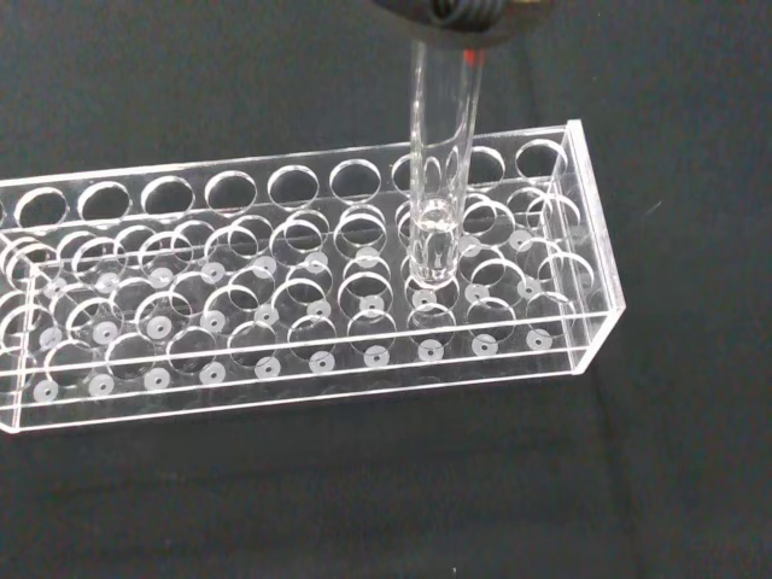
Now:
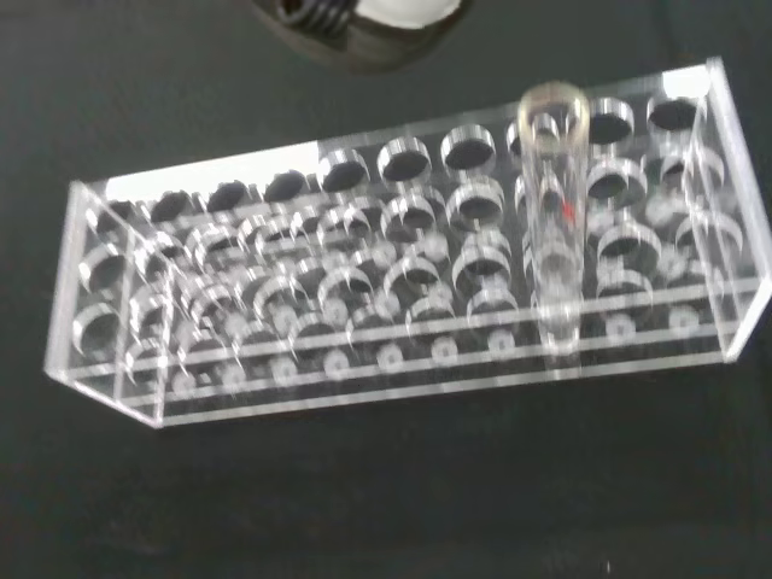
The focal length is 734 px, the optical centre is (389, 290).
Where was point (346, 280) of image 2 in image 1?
[228, 293]
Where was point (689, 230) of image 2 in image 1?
[546, 263]
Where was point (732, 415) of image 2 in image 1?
[576, 427]
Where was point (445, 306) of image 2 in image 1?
[326, 321]
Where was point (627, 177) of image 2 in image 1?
[496, 214]
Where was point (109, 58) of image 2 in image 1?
out of view
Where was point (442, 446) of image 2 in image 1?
[315, 456]
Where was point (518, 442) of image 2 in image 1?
[388, 451]
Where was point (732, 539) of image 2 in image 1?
[573, 539]
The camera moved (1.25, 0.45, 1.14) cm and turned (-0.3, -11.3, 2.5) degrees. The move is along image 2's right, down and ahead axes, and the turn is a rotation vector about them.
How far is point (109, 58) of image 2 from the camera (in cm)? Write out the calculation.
In image 1: out of view, so can't triangulate
Depth by eye ≈ 43.8 cm
